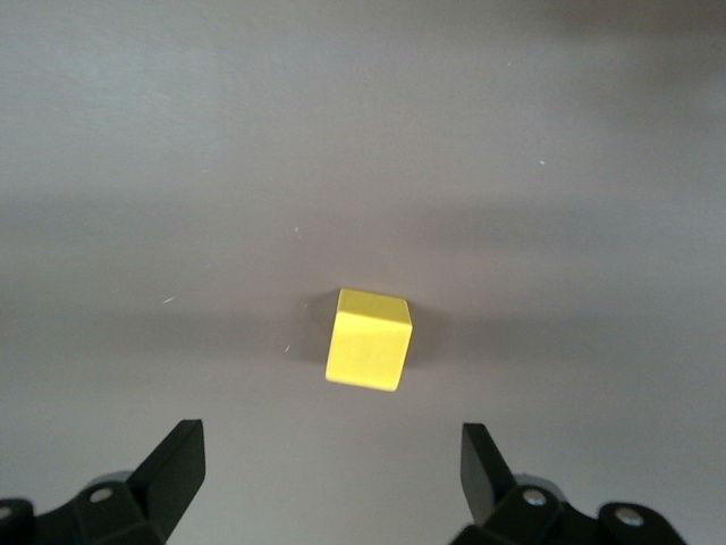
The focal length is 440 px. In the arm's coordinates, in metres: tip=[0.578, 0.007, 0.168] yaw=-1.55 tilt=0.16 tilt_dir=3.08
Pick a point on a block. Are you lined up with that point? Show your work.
Block: pixel (369, 338)
Where the gripper would land: (349, 317)
Gap right in the picture ~ 0.012 m
Gap up in the picture ~ -0.015 m
Picture right, in the arm's axes = (cos(yaw), sin(yaw)) = (cos(-1.55), sin(-1.55)) = (0.021, -1.000)
Picture up, in the arm's axes = (-sin(yaw), cos(yaw)) = (1.000, 0.021)
Move = gap right * picture right + gap up * picture up = 0.012 * (0.021, -1.000) + (-0.015) * (1.000, 0.021) = (-0.015, -0.012) m
Goal = tip + move = (0.578, 0.007) + (-0.015, -0.012) = (0.563, -0.005) m
Distance to move = sqrt((-0.015)**2 + (-0.012)**2) = 0.019 m
Lined up (within 0.02 m)? 0.019 < 0.02, so yes
